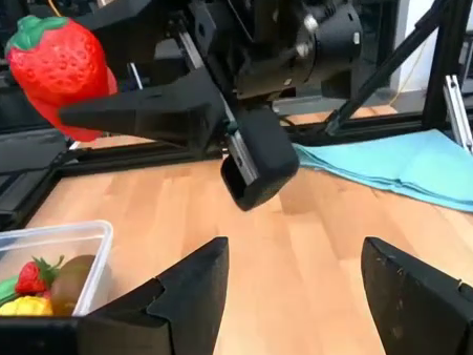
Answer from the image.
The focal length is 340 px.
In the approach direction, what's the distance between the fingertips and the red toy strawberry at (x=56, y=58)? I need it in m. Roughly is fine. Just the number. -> 0.07
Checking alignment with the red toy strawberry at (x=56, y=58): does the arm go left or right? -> left
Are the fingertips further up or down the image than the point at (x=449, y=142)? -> down
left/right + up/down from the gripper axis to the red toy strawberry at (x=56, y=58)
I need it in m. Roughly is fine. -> 0.11 to the left, then 0.06 up
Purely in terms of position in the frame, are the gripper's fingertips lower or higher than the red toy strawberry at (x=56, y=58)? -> lower
